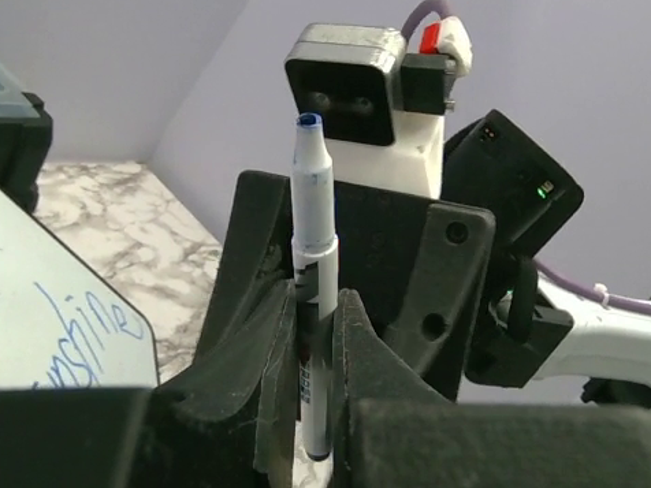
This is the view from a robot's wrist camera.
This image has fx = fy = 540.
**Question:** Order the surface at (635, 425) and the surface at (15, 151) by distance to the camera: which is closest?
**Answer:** the surface at (635, 425)

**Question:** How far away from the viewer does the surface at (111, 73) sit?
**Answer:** 821 mm

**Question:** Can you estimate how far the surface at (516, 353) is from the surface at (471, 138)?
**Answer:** 126 mm

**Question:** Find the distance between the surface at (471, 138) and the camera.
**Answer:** 268 mm

